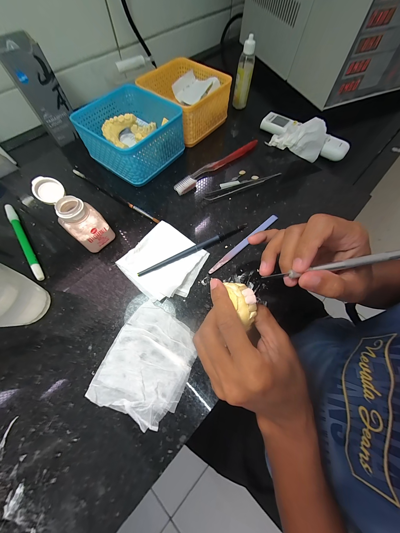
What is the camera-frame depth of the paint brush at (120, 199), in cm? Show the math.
Opposite edges: (72, 170), (157, 223)
Actual span across the line of sight ≈ 16.0 cm
Apparent span = √((157 − 72)² + (223 − 170)²) = 100 px
Focal length ≈ 180 px
Distance from the camera = focal length × actual span / apparent span = 180 × 16.0 / 100 = 28.8 cm
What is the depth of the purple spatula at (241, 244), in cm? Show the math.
Opposite edges: (208, 274), (276, 216)
Actual span across the line of sight ≈ 12.8 cm
Apparent span = √((276 − 208)² + (274 − 216)²) = 89 px
Distance from the camera = focal length × actual span / apparent span = 180 × 12.8 / 89 = 25.9 cm
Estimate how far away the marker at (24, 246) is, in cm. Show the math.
Opposite edges: (7, 204), (42, 281)
Actual span across the line of sight ≈ 11.8 cm
Apparent span = √((42 − 7)² + (281 − 204)²) = 85 px
Distance from the camera = focal length × actual span / apparent span = 180 × 11.8 / 85 = 25.0 cm
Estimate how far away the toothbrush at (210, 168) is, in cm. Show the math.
Opposite edges: (176, 192), (256, 140)
Actual span across the line of sight ≈ 16.7 cm
Apparent span = √((256 − 176)² + (192 − 140)²) = 95 px
Distance from the camera = focal length × actual span / apparent span = 180 × 16.7 / 95 = 31.6 cm
